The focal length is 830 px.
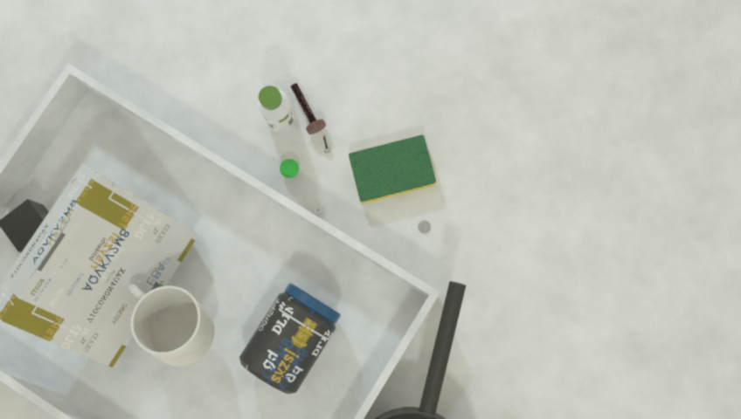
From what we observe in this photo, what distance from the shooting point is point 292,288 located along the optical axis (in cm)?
108.3

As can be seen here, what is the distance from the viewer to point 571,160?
1.172 meters

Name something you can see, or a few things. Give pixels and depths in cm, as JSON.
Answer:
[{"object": "mug", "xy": [171, 325], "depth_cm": 110.1}, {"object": "jar", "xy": [289, 340], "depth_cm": 105.7}]

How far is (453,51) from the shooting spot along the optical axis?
1.204 m

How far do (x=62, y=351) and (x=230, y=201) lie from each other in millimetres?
312

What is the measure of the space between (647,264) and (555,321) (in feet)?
0.496

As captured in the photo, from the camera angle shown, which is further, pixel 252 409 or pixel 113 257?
pixel 252 409

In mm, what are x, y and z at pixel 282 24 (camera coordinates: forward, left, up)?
(1220, 130, 274)

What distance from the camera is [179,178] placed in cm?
118.6

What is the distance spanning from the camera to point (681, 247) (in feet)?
3.765

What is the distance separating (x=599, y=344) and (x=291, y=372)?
42.2 centimetres

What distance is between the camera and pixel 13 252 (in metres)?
1.179

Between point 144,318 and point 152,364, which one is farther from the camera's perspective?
point 152,364

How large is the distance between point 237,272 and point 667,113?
0.651 metres

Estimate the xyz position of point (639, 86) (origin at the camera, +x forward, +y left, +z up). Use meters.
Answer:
(1.185, -0.385, 0.176)

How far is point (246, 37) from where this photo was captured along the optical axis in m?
1.219

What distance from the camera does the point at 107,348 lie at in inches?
43.07
